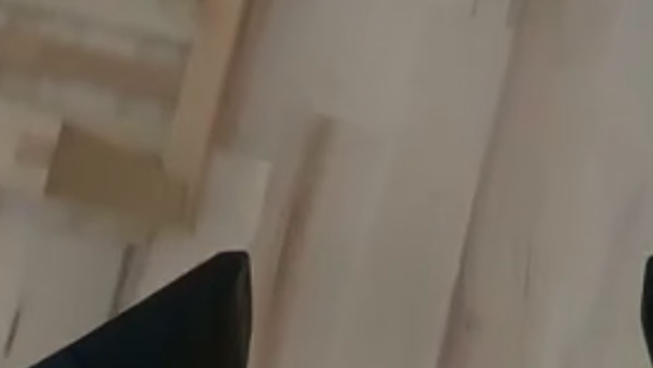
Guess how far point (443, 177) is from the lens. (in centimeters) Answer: 35.6 centimeters
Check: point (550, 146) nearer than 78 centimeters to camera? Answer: yes
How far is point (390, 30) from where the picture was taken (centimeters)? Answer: 36.5 centimeters
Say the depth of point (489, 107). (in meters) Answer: 0.359 meters
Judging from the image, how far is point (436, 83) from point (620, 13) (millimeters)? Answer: 96 millimeters
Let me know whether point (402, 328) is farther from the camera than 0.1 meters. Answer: yes
